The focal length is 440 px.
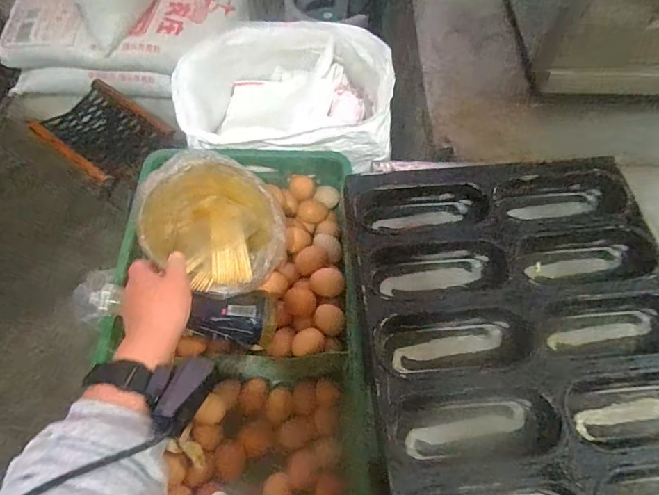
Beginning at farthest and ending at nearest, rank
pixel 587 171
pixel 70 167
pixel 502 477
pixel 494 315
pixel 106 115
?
pixel 70 167 > pixel 106 115 > pixel 587 171 > pixel 494 315 > pixel 502 477

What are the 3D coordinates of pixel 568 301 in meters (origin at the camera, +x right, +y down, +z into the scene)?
(0.298, 0.067, 0.556)

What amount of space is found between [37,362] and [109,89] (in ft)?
2.777

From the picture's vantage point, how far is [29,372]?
51.54 inches

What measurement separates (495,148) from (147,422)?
0.690 m

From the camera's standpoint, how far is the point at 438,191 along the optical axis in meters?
0.648

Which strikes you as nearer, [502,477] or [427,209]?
[502,477]

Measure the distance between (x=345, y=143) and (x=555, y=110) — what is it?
0.419m

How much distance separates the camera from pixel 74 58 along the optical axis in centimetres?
141.5

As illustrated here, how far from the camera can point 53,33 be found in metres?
1.391

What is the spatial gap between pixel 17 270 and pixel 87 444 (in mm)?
1389

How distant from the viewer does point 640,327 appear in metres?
0.565

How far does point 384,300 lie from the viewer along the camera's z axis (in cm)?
54.8

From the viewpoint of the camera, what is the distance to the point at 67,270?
152.2cm

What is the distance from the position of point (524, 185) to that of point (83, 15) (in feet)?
4.586

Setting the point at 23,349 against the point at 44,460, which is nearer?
the point at 44,460

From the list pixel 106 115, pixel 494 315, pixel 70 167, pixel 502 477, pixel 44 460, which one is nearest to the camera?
pixel 44 460

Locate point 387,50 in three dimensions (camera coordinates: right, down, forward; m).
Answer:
(0.107, -0.363, 0.819)

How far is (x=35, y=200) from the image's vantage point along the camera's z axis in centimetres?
153.2

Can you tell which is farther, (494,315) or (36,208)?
(36,208)

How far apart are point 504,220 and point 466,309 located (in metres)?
0.148

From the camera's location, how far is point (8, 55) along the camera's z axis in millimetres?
1442

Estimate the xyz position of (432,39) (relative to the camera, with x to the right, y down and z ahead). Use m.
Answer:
(0.208, -0.423, 0.903)
